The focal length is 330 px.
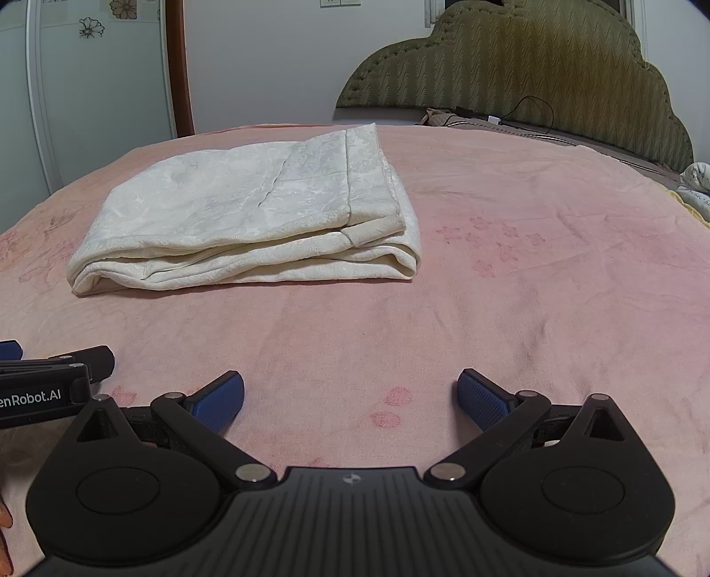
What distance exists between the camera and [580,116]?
3.645 ft

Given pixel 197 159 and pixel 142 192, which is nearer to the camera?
pixel 142 192

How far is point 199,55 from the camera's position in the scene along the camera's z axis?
1.12 m

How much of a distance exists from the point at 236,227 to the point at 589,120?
170.0 centimetres

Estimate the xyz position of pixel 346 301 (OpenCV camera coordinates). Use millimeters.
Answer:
(-4, 1, 199)

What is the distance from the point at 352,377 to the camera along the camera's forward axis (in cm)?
15.6

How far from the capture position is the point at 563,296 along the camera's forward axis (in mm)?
197

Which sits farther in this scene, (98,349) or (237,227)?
(237,227)

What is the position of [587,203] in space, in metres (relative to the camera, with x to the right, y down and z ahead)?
(0.303, -0.123, 0.341)

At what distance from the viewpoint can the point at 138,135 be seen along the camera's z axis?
104.5 centimetres

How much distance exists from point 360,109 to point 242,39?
25.84 inches

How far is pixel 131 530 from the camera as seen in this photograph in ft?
0.11

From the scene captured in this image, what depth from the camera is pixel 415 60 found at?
3.627ft

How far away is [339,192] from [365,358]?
0.501ft

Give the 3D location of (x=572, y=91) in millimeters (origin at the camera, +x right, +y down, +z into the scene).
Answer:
(1003, -950, 1049)

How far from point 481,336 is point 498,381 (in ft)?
0.10

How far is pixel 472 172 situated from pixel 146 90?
4.618 feet

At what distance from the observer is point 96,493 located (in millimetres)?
39

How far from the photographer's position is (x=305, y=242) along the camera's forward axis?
210mm

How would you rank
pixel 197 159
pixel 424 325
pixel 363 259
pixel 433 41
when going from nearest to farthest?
1. pixel 424 325
2. pixel 363 259
3. pixel 197 159
4. pixel 433 41

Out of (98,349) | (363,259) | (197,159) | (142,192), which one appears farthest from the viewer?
(197,159)

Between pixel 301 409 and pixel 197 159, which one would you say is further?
pixel 197 159

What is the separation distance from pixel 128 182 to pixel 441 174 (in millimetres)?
361
